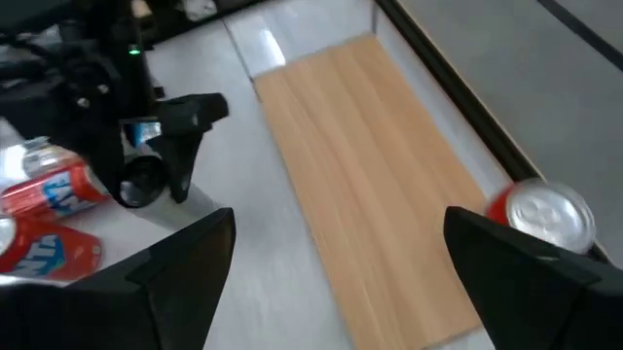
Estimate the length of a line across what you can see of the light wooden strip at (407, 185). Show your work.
Physical size ≈ 19.5 cm
Opposite edges: (309, 224), (461, 165)
Size in the image = √((461 - 309)² + (224 - 165)²) = 163 px
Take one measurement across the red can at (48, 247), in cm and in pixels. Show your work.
Physical size ≈ 6.6 cm
Opposite edges: (45, 278), (52, 222)
Size in the image = √((52 - 45)² + (278 - 222)²) = 56 px
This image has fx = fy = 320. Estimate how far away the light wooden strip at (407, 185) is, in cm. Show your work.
Distance from the camera = focal length · physical size / size in the image = 320 · 19.5 / 163 = 38.3 cm
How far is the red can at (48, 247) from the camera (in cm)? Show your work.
Distance from the camera = focal length · physical size / size in the image = 320 · 6.6 / 56 = 37.7 cm
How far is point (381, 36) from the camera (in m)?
0.54
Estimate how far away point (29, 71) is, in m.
0.20
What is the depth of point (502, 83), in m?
1.39
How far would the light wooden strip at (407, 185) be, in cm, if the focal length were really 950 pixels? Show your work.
Distance from the camera = focal length · physical size / size in the image = 950 · 19.5 / 163 = 113.7 cm
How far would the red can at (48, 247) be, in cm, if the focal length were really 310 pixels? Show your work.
Distance from the camera = focal length · physical size / size in the image = 310 · 6.6 / 56 = 36.5 cm
